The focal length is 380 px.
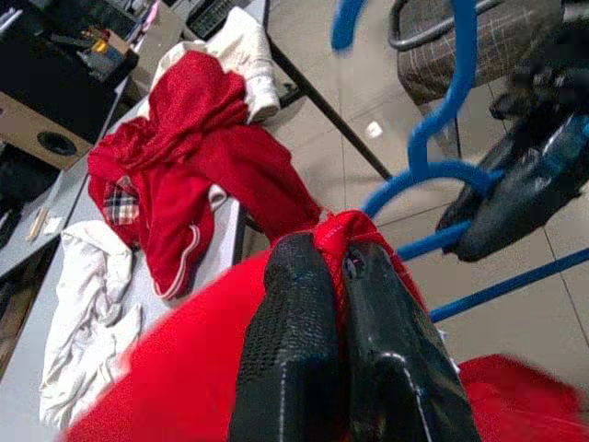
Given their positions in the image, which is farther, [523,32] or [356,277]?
[523,32]

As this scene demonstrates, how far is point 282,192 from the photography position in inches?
22.76

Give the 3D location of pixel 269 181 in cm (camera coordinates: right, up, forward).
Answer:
(-4.3, 5.9, 56.1)

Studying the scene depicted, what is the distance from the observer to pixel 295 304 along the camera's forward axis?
62mm

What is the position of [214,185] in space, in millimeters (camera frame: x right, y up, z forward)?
(-117, 51, 533)

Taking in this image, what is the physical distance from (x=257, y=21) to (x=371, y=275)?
802 millimetres

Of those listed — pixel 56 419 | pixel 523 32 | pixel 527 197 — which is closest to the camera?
pixel 527 197

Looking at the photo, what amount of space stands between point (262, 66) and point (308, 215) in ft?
0.831

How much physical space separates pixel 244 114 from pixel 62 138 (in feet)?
3.121

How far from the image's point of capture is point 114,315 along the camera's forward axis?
1.895 feet

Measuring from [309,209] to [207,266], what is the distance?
0.208 metres

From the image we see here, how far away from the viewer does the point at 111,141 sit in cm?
62.2

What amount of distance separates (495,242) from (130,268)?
23.69 inches

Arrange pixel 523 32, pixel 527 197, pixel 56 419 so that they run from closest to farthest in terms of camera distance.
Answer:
pixel 527 197 < pixel 56 419 < pixel 523 32

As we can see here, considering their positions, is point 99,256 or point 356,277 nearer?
point 356,277

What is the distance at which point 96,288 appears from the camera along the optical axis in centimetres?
58.6

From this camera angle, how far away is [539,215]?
0.143m

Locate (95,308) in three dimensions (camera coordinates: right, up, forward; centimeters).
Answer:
(-31.0, -13.2, 57.5)

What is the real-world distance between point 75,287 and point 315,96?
0.744 metres

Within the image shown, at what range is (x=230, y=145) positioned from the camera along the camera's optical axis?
21.29 inches

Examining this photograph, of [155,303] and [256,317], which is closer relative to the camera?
[256,317]

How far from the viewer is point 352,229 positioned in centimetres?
8.4

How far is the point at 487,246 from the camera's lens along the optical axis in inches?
5.83
